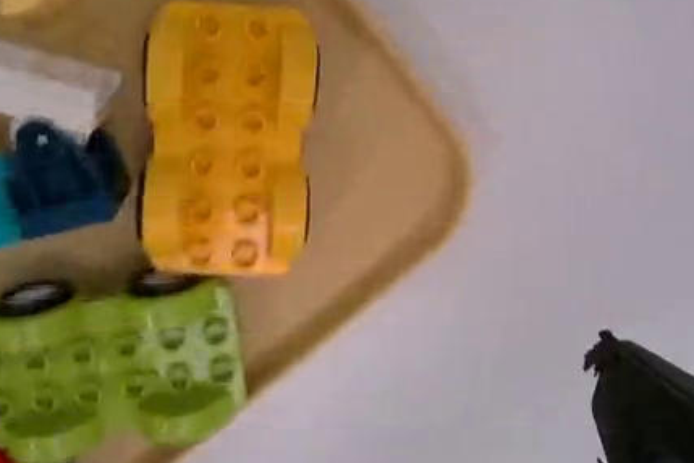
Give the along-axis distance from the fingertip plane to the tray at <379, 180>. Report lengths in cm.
15.0
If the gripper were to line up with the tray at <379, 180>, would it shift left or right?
right
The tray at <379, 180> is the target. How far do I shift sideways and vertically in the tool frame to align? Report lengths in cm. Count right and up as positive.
[3.6, -4.9]
